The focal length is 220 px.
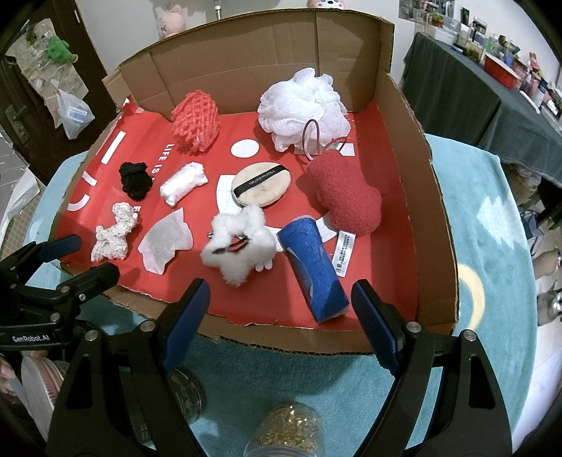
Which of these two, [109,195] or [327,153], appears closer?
[327,153]

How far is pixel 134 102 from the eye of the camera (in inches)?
9.55

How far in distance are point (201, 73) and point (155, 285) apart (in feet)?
0.827

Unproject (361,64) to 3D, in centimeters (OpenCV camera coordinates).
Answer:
(9.2, -17.9, 18.2)

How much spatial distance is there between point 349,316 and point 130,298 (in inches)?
6.54

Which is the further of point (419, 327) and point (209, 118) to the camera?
point (209, 118)

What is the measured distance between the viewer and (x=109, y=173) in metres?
0.218

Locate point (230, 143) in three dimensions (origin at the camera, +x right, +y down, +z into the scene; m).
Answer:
(-0.057, -0.095, 0.239)

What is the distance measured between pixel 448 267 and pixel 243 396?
0.512 ft

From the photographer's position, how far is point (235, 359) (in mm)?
135

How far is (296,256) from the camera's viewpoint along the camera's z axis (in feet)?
0.493

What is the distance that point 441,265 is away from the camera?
3.46 inches

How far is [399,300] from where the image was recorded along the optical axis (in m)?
0.126

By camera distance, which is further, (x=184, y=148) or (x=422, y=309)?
(x=184, y=148)

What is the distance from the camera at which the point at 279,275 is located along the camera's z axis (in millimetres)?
159

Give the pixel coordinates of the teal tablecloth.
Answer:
[492,218]

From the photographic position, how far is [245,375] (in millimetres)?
128

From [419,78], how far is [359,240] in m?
0.993
